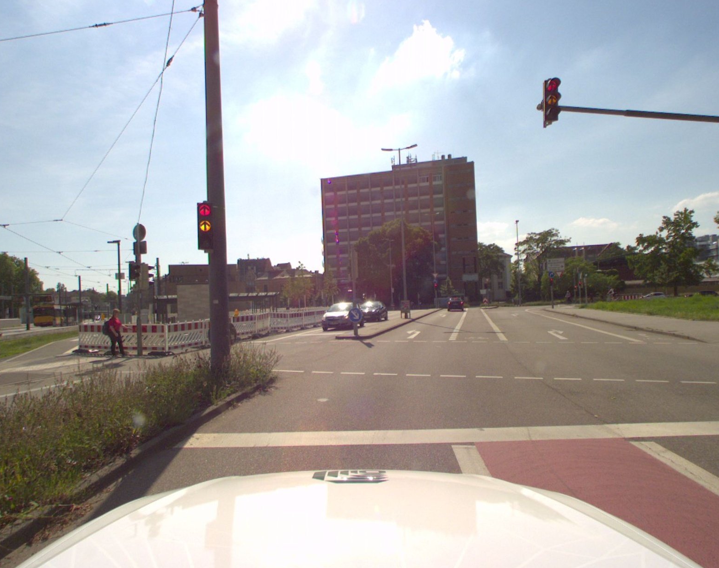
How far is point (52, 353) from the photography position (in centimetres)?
1650

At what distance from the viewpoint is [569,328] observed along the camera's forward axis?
21.1 metres

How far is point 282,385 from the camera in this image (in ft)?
26.6

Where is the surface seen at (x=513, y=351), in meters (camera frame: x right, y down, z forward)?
(4.31, 1.88, 12.77)

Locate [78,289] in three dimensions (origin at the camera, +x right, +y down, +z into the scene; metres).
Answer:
(-40.78, 0.85, 63.36)

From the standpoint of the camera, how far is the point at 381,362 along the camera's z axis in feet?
35.8

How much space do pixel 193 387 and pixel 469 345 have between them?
424 inches

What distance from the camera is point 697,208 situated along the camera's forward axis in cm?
8002

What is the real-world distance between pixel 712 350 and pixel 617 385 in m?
6.89

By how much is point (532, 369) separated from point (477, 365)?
1.19 m

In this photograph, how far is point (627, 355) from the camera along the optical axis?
1157 centimetres

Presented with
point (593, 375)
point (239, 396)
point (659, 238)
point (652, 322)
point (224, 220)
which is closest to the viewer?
point (239, 396)

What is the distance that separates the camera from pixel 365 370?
388 inches

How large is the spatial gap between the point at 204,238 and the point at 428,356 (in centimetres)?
677

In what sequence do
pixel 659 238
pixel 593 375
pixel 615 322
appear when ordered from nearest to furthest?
pixel 593 375 < pixel 615 322 < pixel 659 238

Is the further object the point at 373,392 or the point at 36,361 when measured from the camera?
the point at 36,361

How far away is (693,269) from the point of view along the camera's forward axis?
253 ft

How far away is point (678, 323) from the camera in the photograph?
20721 millimetres

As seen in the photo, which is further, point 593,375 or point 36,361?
point 36,361

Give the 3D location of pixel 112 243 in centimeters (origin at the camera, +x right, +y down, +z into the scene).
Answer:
(-1141, -182, 2027)

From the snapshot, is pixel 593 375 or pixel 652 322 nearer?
pixel 593 375

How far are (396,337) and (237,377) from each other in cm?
1114

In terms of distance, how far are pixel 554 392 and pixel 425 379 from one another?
2281 millimetres
